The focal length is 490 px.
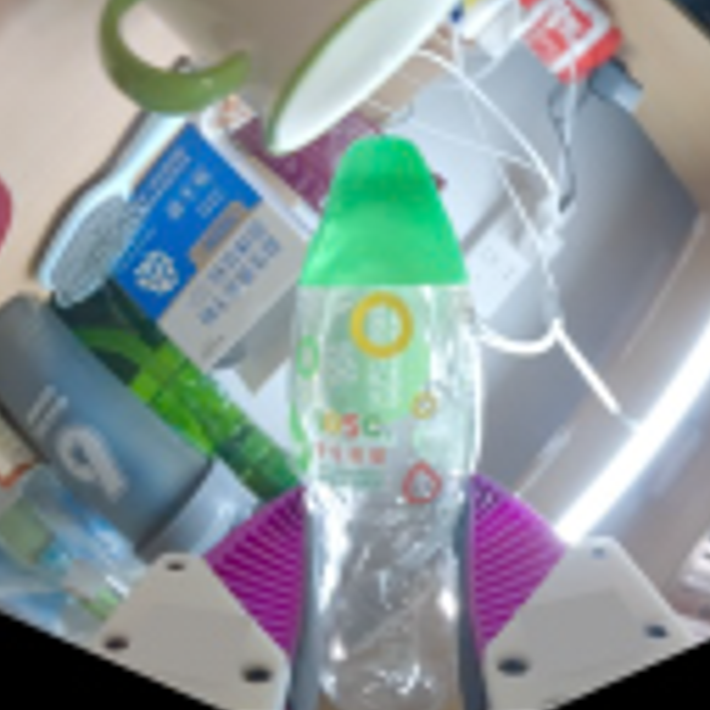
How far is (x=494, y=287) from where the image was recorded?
1.967 ft

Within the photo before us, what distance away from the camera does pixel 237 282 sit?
1.033 ft

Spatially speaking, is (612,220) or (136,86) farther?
(612,220)

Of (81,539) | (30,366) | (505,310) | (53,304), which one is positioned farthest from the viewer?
(505,310)

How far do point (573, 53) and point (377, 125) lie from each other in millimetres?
227

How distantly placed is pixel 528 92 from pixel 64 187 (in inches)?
24.07

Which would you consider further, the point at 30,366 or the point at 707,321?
the point at 707,321

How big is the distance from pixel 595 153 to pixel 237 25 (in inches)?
26.38

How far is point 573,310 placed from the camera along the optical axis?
631mm

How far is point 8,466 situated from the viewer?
251 mm

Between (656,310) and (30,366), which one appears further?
(656,310)

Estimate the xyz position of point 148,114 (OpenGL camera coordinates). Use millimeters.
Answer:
(-119, 129, -232)

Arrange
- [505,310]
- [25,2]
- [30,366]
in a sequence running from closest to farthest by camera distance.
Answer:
[25,2] < [30,366] < [505,310]

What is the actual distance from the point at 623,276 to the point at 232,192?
0.589 meters

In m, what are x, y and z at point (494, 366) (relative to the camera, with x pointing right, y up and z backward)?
(0.181, -0.017, -0.623)

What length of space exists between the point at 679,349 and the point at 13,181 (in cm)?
55.7

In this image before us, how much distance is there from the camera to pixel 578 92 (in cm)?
44.6

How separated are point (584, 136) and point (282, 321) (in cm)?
55.7

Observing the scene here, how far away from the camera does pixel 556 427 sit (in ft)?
2.120

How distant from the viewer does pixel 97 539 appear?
1.009ft

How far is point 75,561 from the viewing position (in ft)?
0.940

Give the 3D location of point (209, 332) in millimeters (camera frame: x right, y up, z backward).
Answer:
(-100, 14, -328)

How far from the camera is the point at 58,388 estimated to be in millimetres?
265
